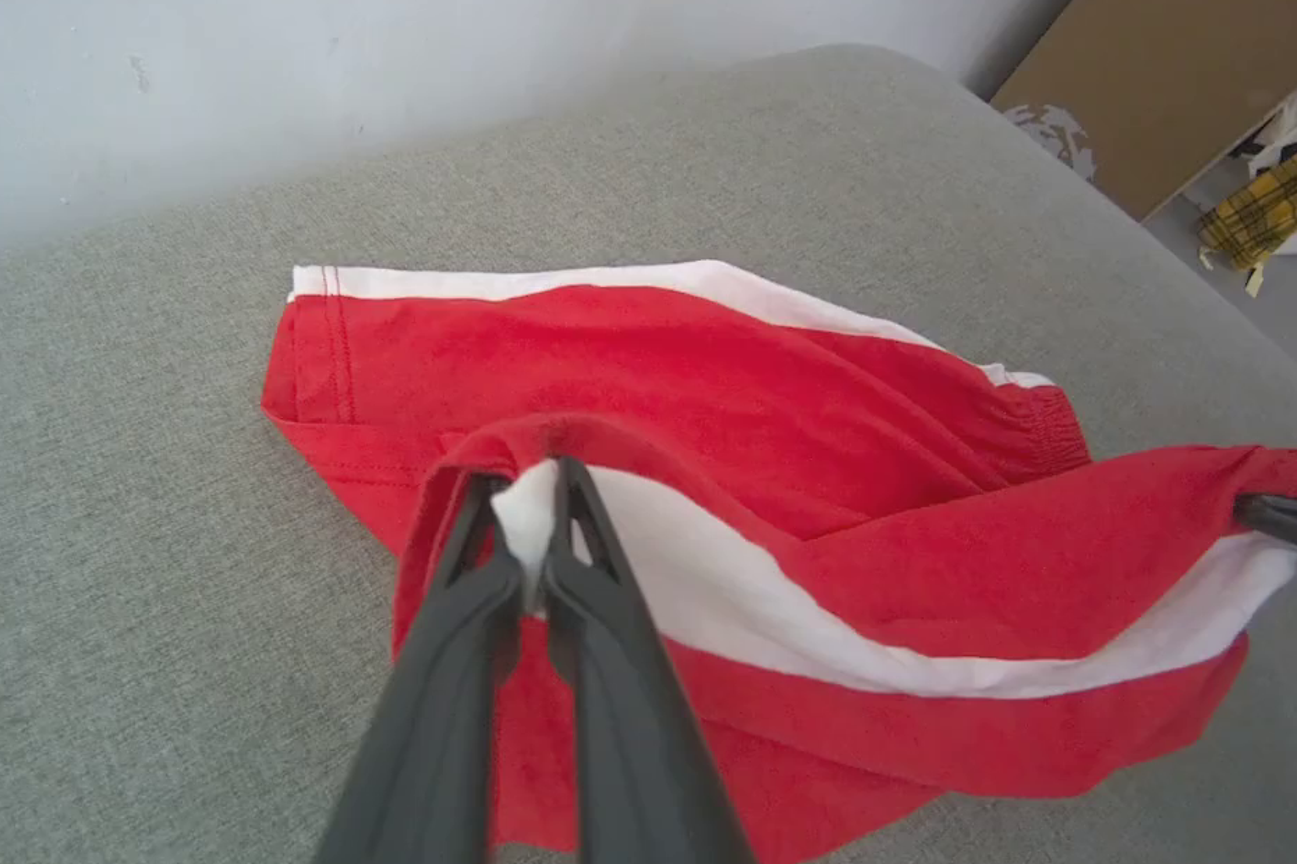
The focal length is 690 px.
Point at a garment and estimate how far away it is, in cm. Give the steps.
Position in the image: (954, 601)
Edges: (269, 415), (1208, 715)
Span in pixels = √((1208 - 269)² + (715 - 415)²) = 986 px
True span ≈ 31.5 cm
Depth = focal length · true span / span in pixels = 690 · 31.5 / 986 = 22.0 cm
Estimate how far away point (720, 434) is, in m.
0.257
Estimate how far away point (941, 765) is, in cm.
18.6
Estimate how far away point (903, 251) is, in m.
0.376
